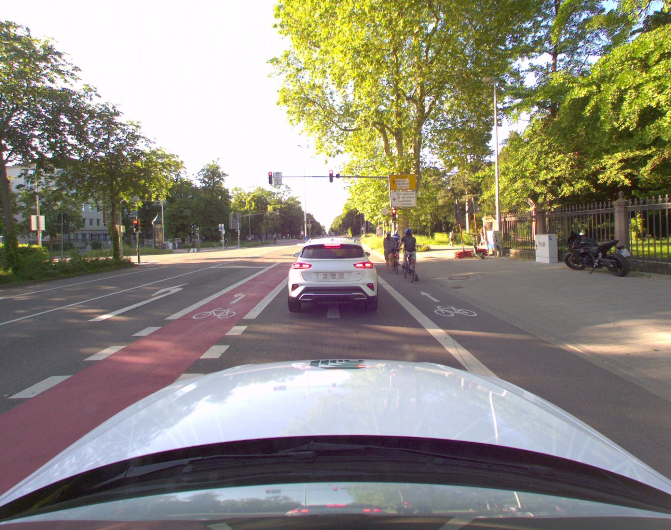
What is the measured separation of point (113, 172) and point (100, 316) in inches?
571

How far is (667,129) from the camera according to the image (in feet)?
22.6

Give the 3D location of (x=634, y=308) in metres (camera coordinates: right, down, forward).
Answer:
(5.26, 0.74, 5.97)

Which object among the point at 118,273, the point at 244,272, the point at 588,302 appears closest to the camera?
the point at 588,302

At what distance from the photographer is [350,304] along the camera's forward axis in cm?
676

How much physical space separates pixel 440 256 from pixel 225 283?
12475 millimetres

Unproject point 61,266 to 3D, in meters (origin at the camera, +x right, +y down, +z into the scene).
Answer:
(-13.55, 0.05, 16.32)

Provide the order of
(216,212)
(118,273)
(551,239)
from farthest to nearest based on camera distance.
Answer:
(216,212) > (118,273) > (551,239)

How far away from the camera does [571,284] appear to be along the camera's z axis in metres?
8.28

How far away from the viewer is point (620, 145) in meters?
7.91

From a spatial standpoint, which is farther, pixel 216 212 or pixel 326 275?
pixel 216 212

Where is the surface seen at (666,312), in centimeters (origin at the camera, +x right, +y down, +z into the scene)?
(541, 75, 557)

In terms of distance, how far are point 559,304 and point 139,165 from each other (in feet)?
81.6

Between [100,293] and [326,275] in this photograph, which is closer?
[326,275]

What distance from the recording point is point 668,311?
18.5 ft

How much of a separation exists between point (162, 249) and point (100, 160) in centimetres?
3062

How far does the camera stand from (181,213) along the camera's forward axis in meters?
58.6

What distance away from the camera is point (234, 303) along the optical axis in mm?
7670

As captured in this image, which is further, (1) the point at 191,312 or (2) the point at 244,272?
(2) the point at 244,272

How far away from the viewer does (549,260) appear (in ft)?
39.8

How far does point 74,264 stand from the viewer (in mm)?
16868

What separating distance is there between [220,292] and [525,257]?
12.3 meters

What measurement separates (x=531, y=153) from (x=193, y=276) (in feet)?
53.4
